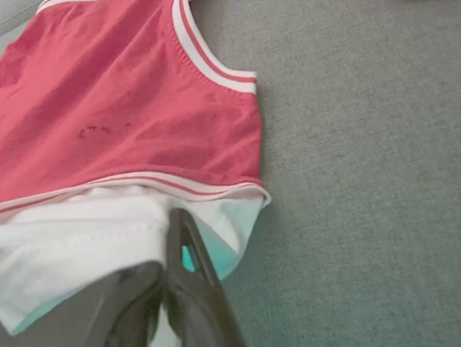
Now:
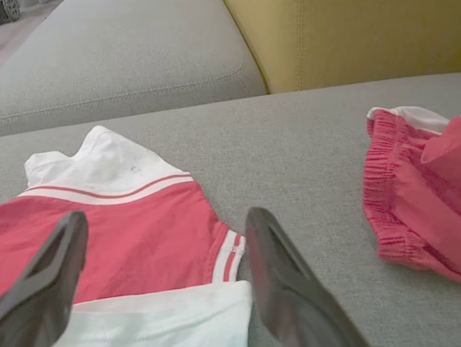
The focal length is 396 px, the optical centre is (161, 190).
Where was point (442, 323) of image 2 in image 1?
[450, 23]
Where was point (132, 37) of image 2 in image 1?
out of view
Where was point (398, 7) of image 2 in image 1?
out of view
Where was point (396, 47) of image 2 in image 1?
out of view
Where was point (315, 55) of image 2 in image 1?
out of view
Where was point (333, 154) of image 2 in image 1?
out of view
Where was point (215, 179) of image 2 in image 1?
out of view
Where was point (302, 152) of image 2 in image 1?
out of view
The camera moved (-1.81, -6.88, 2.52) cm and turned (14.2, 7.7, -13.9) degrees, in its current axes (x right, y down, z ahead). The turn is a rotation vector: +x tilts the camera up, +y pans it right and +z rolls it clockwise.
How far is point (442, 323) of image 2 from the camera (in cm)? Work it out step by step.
Match in image 1: (450, 23)
Lens distortion: too large to triangulate
Depth by eye ≈ 20.8 cm
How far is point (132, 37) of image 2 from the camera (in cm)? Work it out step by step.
Match in image 1: out of view, so can't triangulate
Depth by eye ≈ 79.5 cm
